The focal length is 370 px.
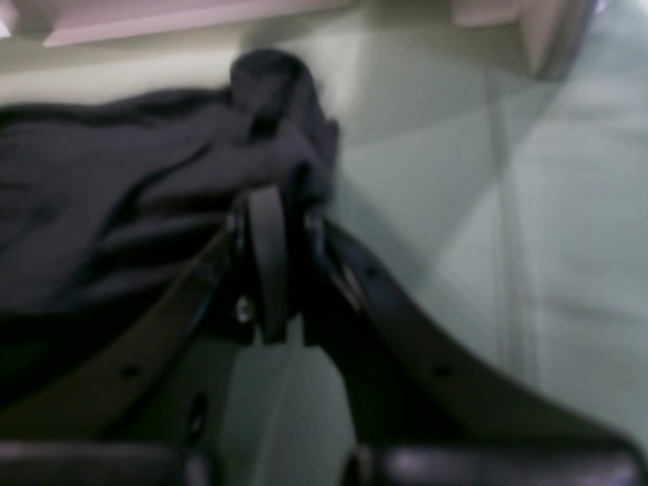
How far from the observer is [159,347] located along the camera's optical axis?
0.062 m

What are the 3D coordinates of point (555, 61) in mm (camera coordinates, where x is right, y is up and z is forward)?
(195, 153, 331)

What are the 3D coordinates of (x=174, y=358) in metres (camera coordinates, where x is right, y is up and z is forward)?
(-0.025, -0.020, 0.060)

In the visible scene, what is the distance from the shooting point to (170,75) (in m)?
0.440

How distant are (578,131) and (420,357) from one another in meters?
0.326

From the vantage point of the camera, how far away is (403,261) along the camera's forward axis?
0.881 feet

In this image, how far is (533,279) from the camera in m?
0.249

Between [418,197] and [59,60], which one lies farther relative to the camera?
[59,60]

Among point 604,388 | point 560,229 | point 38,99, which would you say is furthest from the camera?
point 38,99

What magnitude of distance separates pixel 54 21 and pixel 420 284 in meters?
0.700

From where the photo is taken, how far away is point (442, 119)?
1.117ft

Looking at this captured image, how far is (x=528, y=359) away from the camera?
224 mm

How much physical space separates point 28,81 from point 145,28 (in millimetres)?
181

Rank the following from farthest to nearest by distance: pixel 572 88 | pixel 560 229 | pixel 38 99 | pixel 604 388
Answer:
pixel 38 99 → pixel 572 88 → pixel 560 229 → pixel 604 388

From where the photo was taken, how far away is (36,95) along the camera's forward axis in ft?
1.489

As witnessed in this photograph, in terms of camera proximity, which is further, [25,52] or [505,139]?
[25,52]

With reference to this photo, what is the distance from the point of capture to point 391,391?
6.6 centimetres

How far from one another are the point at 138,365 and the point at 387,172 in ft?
0.927

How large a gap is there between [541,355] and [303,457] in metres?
0.149

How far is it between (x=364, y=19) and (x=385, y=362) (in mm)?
484

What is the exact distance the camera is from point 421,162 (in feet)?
1.038

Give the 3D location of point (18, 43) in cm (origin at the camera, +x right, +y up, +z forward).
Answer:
(-50.6, 33.1, 56.3)

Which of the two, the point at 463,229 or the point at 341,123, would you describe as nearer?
the point at 463,229
